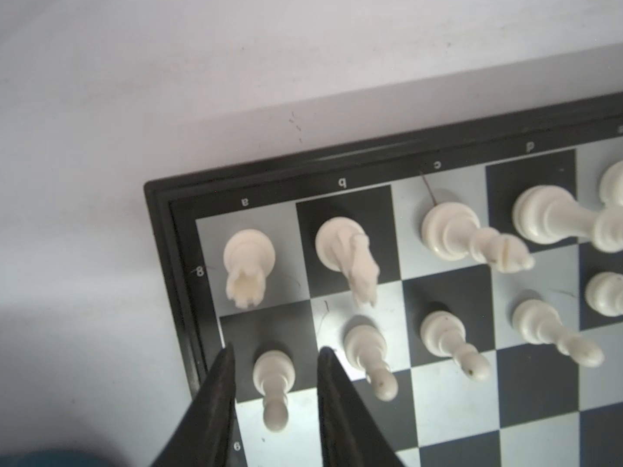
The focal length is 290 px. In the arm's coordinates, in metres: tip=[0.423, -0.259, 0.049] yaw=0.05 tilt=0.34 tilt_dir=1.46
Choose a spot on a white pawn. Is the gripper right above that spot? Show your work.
White pawn: pixel (538, 324)
Spot straight below the gripper: (272, 334)
Offset right in the image ≈ 0.099 m
Offset up in the image ≈ 0.005 m
Image right, in the arm's axes = (cos(yaw), sin(yaw)) = (cos(0.05), sin(0.05)) = (0.999, 0.050)
Image up, in the arm's axes = (-sin(yaw), cos(yaw)) = (-0.050, 0.999)
Move = offset right * image right + offset up * image up = 0.099 * (0.999, 0.050) + 0.005 * (-0.050, 0.999) = (0.099, 0.010) m
New position = tip + move = (0.423, -0.259) + (0.099, 0.010) = (0.522, -0.249) m
Distance to move = sqrt(0.099^2 + 0.010^2) = 0.100 m
Lined up (within 0.02 m)? 0.100 >= 0.02, so no
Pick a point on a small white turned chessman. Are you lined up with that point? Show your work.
Small white turned chessman: pixel (248, 252)
Spot straight below the gripper: (272, 334)
Offset right in the image ≈ -0.008 m
Offset up in the image ≈ 0.033 m
Image right, in the arm's axes = (cos(yaw), sin(yaw)) = (cos(0.05), sin(0.05)) = (0.999, 0.050)
Image up, in the arm's axes = (-sin(yaw), cos(yaw)) = (-0.050, 0.999)
Move = offset right * image right + offset up * image up = -0.008 * (0.999, 0.050) + 0.033 * (-0.050, 0.999) = (-0.010, 0.033) m
New position = tip + move = (0.423, -0.259) + (-0.010, 0.033) = (0.413, -0.226) m
Distance to move = sqrt((-0.010)^2 + 0.033^2) = 0.034 m
Lined up (within 0.02 m)? 0.034 >= 0.02, so no
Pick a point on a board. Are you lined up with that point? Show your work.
Board: pixel (549, 413)
Spot straight below the gripper: (272, 334)
Offset right in the image ≈ 0.118 m
Offset up in the image ≈ -0.039 m
Image right, in the arm's axes = (cos(yaw), sin(yaw)) = (cos(0.05), sin(0.05)) = (0.999, 0.050)
Image up, in the arm's axes = (-sin(yaw), cos(yaw)) = (-0.050, 0.999)
Move = offset right * image right + offset up * image up = 0.118 * (0.999, 0.050) + (-0.039) * (-0.050, 0.999) = (0.120, -0.033) m
New position = tip + move = (0.423, -0.259) + (0.120, -0.033) = (0.543, -0.292) m
Distance to move = sqrt(0.120^2 + (-0.033)^2) = 0.124 m
Lined up (within 0.02 m)? 0.124 >= 0.02, so no
